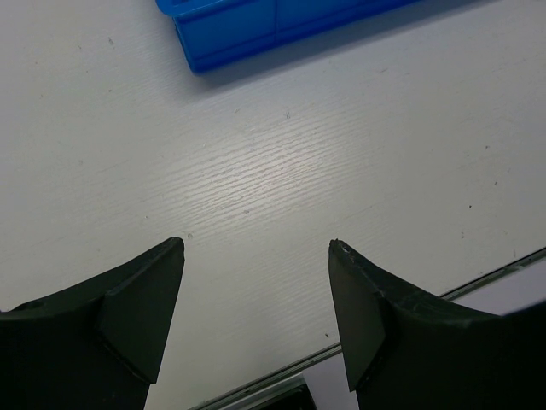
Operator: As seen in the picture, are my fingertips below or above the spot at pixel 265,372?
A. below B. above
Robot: B. above
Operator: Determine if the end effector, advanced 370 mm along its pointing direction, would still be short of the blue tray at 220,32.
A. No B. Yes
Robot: A. No
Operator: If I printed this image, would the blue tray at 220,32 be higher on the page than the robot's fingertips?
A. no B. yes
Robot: B. yes
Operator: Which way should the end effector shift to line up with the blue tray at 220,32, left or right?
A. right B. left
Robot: B. left
